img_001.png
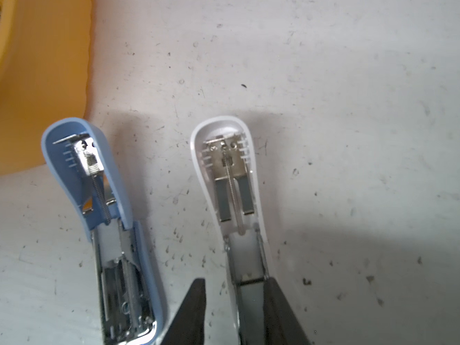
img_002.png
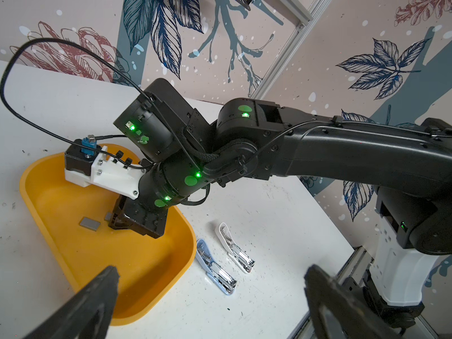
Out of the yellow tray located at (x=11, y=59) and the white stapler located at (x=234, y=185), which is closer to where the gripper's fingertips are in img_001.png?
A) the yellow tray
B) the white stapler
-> B)
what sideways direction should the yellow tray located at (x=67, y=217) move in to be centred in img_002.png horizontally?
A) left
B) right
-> B)
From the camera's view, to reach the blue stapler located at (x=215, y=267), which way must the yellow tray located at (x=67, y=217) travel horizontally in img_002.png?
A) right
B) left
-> A)
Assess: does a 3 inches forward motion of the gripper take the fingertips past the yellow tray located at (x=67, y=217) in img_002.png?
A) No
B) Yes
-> A)
